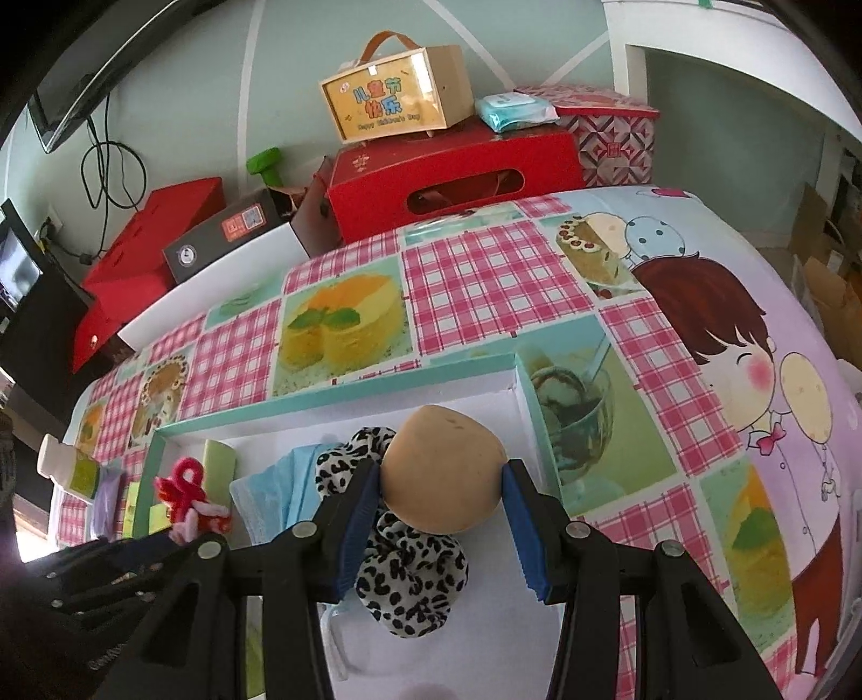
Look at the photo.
Operator: How wide does the hand have to open to take the tan bun-shaped soft ball?
Robot: Roughly 4.5 centimetres.
Operator: Given the tan bun-shaped soft ball and the blue face mask at column 279, row 497, return the one closer to the camera.
Robot: The tan bun-shaped soft ball is in front.
